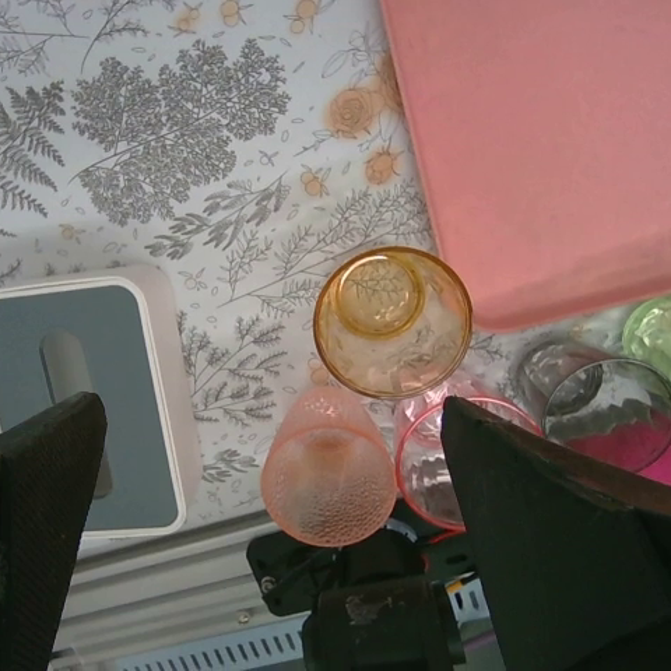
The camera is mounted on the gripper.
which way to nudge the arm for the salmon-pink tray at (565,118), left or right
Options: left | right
right

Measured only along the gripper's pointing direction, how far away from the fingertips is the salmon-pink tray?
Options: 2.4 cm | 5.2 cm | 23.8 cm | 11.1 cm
23.8 cm

